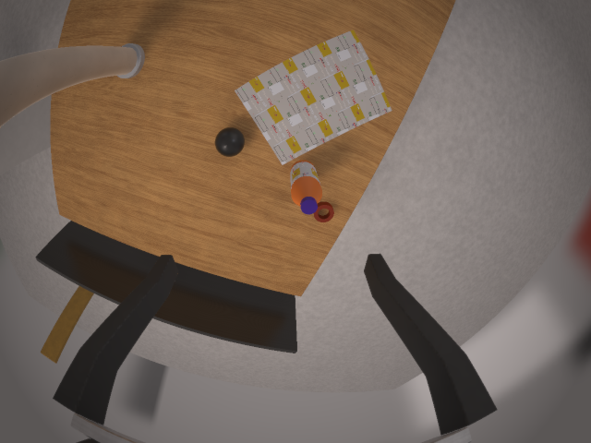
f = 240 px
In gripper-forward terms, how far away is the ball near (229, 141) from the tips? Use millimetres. approx. 387 millimetres
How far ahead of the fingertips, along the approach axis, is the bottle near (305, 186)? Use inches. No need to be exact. approx. 12 inches
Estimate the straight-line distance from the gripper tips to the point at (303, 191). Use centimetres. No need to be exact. approx. 33 centimetres
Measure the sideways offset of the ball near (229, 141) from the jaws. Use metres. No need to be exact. left 0.11 metres
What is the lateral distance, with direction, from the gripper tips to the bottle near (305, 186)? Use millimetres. right 43 millimetres
